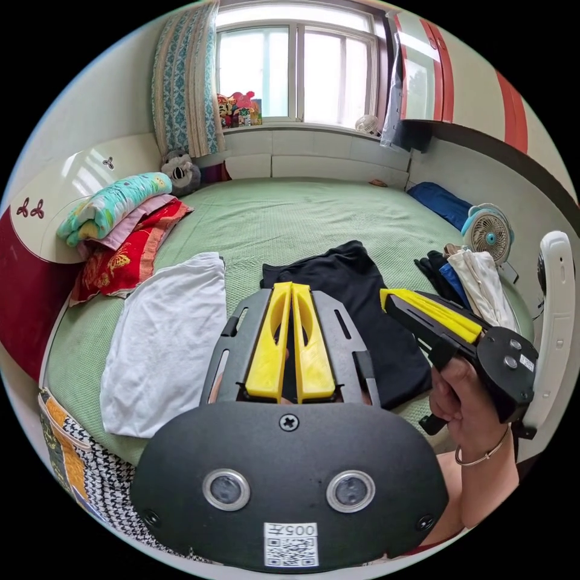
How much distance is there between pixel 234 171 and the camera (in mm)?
1199

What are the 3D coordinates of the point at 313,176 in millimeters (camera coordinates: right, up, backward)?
(183, 1035, -1307)

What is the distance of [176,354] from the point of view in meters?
0.257

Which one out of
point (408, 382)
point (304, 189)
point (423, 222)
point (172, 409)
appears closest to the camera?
point (172, 409)

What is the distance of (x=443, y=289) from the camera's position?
364 mm

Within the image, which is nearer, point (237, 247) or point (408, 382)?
point (408, 382)

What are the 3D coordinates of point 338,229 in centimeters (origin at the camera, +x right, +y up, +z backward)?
(17.8, 24.9, -62.6)

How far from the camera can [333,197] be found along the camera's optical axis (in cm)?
92.6

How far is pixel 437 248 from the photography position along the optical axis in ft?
1.880

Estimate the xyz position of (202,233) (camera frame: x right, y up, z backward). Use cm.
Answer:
(-37.4, 24.5, -62.3)

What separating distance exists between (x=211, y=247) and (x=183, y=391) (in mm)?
471

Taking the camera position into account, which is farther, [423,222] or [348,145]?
[348,145]

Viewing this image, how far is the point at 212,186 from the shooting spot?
1.138 m

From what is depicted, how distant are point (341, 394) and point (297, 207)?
2.815 ft

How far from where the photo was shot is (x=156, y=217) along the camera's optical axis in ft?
1.857

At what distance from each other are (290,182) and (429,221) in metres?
1.028

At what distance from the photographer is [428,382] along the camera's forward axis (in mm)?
237

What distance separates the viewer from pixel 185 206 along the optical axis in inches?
28.43

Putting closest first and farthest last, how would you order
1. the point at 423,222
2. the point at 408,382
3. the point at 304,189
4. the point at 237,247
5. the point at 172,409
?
1. the point at 172,409
2. the point at 408,382
3. the point at 237,247
4. the point at 423,222
5. the point at 304,189

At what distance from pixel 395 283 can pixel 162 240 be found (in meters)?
0.869

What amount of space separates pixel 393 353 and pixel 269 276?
333 millimetres

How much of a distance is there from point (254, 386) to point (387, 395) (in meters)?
0.298

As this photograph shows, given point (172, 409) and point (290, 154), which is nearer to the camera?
point (172, 409)
